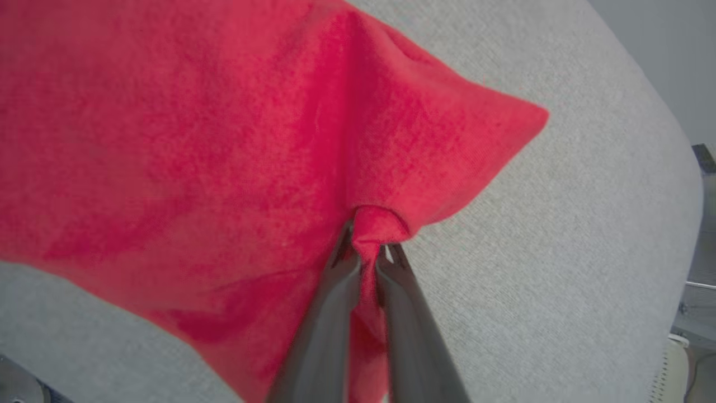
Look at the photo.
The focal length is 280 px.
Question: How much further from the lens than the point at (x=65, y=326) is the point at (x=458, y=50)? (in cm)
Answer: 5.6 cm

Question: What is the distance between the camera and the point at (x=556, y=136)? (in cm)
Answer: 20.2 cm

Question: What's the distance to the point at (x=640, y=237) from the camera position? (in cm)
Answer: 23.1 cm

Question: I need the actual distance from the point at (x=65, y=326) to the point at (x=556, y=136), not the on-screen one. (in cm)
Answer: 31.6 cm

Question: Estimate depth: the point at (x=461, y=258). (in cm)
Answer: 17.0 cm

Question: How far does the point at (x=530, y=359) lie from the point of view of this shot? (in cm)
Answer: 18.5 cm

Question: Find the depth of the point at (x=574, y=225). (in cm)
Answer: 20.2 cm

